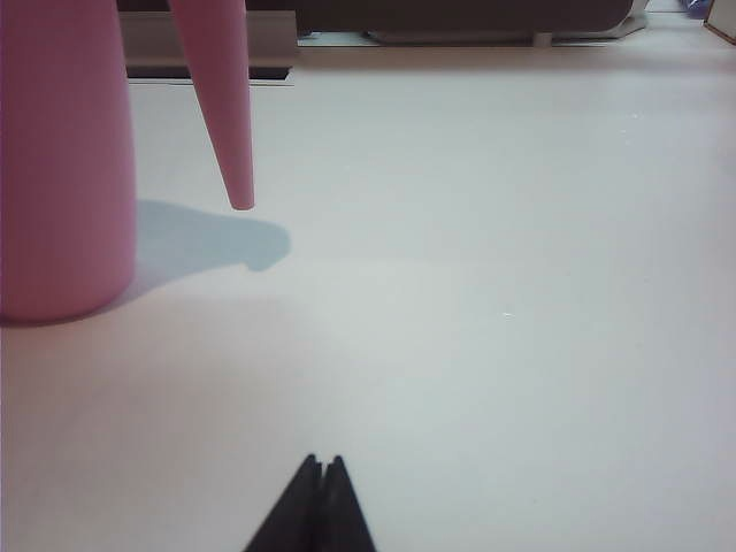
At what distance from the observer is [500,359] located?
27.3 centimetres

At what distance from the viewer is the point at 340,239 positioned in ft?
1.181

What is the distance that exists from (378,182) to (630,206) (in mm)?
191

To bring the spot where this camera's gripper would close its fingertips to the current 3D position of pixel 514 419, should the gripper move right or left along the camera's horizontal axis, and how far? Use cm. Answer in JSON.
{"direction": "right", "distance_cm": 7.4}

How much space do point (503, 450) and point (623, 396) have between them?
70 mm

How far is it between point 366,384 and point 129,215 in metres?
0.166

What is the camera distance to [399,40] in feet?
2.370

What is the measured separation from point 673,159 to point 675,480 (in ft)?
1.050

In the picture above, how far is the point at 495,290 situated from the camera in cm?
31.6

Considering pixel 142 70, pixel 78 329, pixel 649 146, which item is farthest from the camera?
pixel 142 70

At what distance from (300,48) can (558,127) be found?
389 millimetres

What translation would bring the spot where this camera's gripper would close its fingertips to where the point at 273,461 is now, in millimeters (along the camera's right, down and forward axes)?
(-35, 44, 132)

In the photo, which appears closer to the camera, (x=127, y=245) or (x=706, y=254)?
(x=127, y=245)

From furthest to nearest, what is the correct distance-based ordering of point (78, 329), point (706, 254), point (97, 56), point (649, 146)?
point (649, 146) > point (706, 254) > point (78, 329) > point (97, 56)

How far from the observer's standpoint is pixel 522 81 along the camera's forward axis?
60.8 centimetres

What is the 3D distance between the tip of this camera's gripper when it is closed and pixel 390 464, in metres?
0.139

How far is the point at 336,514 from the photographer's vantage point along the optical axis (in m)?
0.081

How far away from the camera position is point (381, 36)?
2.364 ft

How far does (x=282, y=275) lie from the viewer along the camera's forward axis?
331 mm

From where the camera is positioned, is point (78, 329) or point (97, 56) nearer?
point (97, 56)

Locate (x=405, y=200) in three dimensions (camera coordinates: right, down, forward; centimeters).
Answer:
(2.4, -5.7, 40.1)

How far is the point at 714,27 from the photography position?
0.775 m

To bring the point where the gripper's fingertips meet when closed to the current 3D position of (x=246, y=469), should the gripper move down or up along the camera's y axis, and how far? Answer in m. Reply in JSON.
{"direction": "down", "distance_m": 0.047}

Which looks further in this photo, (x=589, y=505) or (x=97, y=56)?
(x=97, y=56)

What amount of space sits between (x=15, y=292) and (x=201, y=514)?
0.165m

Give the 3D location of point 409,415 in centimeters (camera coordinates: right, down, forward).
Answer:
(1.7, 6.6, 24.6)

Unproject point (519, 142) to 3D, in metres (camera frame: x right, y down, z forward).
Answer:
(0.133, -0.121, 0.481)
